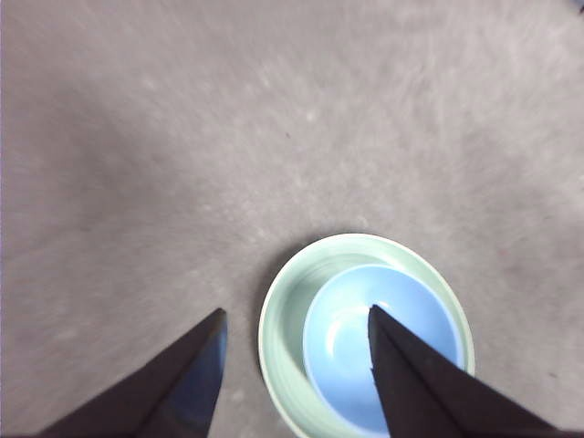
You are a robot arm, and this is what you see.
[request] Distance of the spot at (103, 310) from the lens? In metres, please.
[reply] 0.348m
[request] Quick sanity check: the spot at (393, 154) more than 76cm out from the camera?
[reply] Nope
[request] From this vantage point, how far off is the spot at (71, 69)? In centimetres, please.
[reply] 43.0cm
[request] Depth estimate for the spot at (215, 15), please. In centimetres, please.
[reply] 50.5cm
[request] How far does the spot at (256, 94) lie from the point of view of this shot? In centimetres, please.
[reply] 47.4cm
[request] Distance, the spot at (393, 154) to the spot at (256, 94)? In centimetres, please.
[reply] 17.4cm
